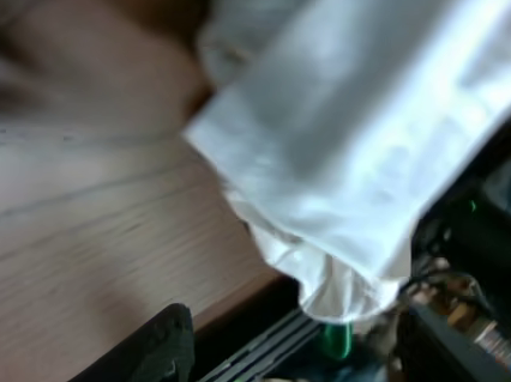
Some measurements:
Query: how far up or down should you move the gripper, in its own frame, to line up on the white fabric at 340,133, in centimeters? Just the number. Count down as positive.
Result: -3.8
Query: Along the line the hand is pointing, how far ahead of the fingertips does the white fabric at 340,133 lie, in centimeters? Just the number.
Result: 3.4
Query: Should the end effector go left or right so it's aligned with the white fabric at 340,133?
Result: right
